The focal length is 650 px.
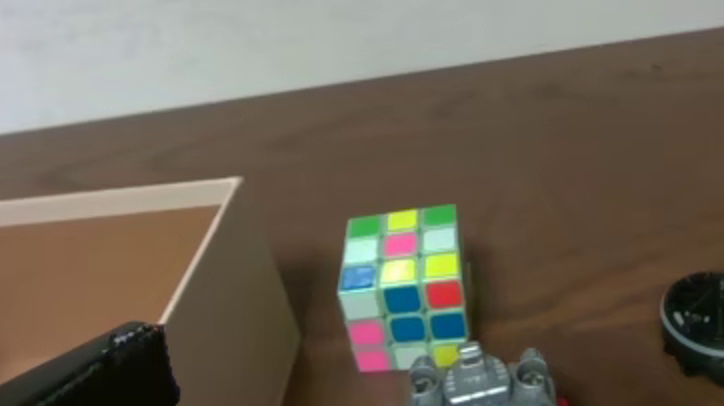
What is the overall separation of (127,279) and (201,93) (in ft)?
1.07

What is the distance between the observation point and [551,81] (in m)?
0.53

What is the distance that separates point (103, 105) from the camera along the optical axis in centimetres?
65.4

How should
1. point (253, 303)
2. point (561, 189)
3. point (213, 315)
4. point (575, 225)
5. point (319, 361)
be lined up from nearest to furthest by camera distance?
point (213, 315)
point (253, 303)
point (319, 361)
point (575, 225)
point (561, 189)

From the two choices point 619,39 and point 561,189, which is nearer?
point 561,189

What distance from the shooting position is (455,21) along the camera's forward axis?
57.5cm

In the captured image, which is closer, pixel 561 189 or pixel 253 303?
pixel 253 303

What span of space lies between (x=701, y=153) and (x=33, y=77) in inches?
22.98

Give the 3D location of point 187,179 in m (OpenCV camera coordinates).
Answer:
(-0.132, -0.020, 0.529)

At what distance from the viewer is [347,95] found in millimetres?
596

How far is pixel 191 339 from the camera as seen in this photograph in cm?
24.5

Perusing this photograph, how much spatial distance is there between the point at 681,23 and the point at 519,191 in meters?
0.29

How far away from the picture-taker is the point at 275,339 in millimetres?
324

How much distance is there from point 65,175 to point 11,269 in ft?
0.81

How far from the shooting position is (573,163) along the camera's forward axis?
0.43m

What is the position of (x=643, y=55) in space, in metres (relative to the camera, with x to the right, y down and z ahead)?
(0.249, -0.130, 0.536)

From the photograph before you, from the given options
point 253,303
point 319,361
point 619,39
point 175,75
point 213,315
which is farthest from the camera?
point 175,75

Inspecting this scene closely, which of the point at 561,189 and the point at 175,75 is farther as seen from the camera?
the point at 175,75

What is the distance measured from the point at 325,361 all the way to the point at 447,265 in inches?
3.49

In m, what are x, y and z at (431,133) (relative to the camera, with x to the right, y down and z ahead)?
(0.055, -0.055, 0.506)

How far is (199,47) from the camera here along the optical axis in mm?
612

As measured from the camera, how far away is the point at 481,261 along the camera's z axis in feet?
1.21

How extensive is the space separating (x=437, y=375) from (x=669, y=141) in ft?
0.92
